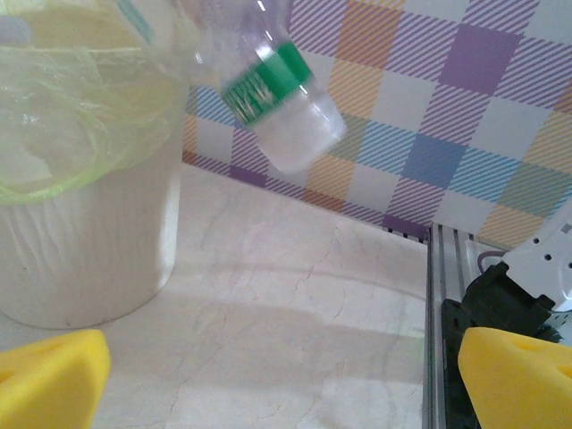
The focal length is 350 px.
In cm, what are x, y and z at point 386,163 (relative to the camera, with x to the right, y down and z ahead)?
(20.0, -10.0, 66.5)

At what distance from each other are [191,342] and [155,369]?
4.8 cm

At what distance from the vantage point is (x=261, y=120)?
15.8 cm

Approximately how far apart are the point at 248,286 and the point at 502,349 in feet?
1.381

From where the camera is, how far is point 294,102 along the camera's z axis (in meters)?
0.153

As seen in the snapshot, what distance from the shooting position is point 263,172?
76.7 centimetres

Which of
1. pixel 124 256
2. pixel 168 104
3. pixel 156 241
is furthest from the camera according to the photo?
pixel 156 241

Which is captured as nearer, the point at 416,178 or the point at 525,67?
the point at 525,67

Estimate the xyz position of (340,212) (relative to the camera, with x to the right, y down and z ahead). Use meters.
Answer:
(0.128, -0.007, 0.750)

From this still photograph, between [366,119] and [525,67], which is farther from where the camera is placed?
[366,119]

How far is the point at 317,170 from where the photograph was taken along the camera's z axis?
2.363ft

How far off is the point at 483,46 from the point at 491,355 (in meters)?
0.591

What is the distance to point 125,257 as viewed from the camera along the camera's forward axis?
35.9 centimetres

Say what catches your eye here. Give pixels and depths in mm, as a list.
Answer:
- bin wall (81, 250): 318 mm

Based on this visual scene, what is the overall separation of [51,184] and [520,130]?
65.1cm

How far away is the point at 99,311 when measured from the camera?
384 mm

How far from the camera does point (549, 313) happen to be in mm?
314

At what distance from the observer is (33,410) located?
2.60 inches
